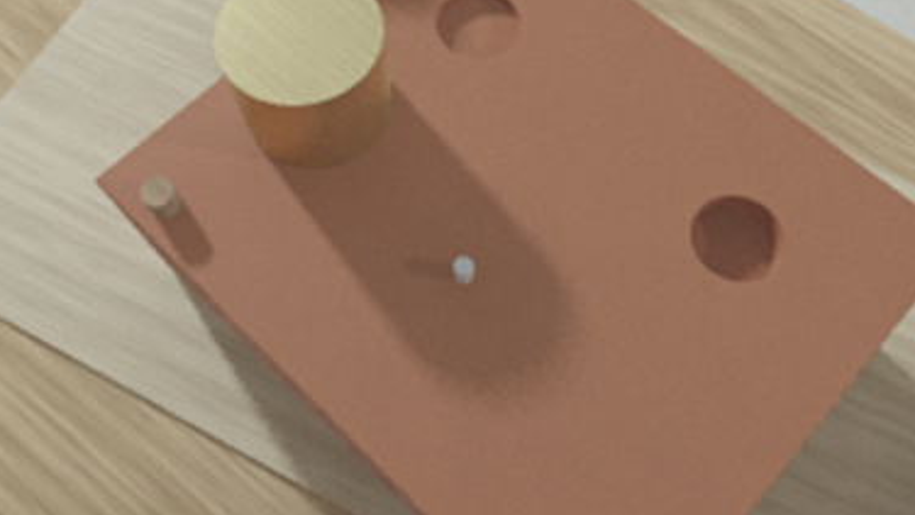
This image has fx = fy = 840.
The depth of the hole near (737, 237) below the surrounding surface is 1 cm.
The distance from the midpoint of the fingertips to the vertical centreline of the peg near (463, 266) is 8 cm.
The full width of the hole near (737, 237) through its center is 3 cm.
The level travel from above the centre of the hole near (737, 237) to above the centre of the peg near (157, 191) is 16 cm.
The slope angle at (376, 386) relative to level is 0°.
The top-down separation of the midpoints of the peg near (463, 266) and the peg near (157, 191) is 9 cm.
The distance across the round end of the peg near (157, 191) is 1 cm.
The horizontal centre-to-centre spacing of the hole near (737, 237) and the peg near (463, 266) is 8 cm.
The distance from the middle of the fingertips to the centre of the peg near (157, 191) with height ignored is 13 cm.
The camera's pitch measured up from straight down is 21°.
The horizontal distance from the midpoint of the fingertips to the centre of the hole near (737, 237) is 12 cm.
